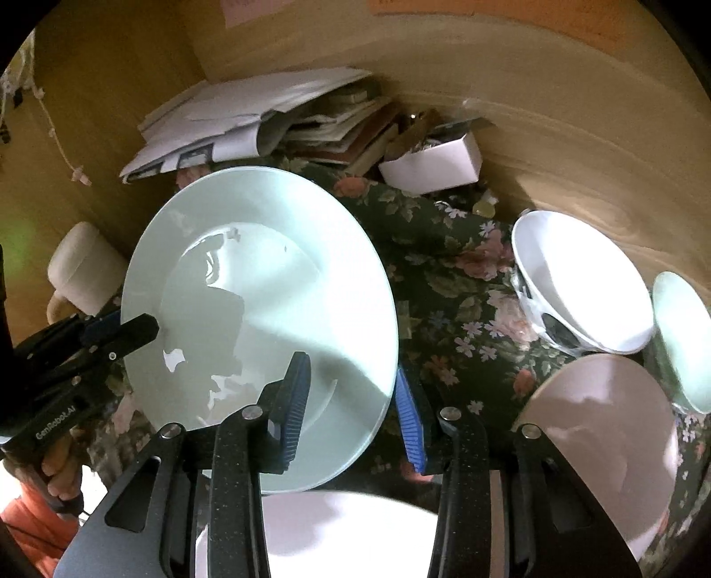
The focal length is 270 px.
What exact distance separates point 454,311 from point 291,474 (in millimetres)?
155

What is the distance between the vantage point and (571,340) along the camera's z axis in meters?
0.122

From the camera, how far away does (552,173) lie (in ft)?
0.571

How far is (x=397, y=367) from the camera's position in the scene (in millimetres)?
106

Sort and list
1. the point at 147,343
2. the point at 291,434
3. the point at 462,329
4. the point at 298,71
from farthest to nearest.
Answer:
the point at 298,71
the point at 462,329
the point at 147,343
the point at 291,434

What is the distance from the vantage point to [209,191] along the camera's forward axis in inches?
5.14

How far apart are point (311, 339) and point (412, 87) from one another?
0.728 ft

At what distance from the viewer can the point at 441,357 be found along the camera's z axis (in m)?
0.178

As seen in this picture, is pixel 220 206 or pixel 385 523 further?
pixel 220 206

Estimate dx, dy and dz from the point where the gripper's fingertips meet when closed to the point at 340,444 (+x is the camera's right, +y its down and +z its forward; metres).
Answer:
(-0.005, 0.033, -0.015)

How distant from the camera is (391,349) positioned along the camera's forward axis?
0.108m

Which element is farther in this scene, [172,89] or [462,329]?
[172,89]

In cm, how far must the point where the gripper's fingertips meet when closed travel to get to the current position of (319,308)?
3.4

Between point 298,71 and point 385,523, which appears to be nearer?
point 385,523

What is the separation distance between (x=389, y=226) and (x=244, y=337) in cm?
11.9

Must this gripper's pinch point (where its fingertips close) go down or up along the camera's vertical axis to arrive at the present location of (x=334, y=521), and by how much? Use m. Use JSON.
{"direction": "down", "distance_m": 0.086}

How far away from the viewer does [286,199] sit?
125 millimetres

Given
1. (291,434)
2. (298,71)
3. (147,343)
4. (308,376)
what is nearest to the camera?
(291,434)

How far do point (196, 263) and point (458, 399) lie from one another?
0.188 meters

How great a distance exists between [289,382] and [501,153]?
242 millimetres

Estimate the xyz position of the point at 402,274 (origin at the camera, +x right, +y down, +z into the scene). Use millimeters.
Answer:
(45, -16, 223)

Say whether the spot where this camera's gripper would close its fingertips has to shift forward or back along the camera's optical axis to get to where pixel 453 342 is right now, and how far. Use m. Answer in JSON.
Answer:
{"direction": "forward", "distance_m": 0.052}

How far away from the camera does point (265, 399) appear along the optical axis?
0.084m

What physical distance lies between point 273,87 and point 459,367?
0.859ft

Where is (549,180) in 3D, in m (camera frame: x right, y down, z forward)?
(0.179, -0.101, 0.181)

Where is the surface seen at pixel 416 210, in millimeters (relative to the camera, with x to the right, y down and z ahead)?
(46, -55, 174)

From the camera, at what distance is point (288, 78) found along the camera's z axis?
187mm
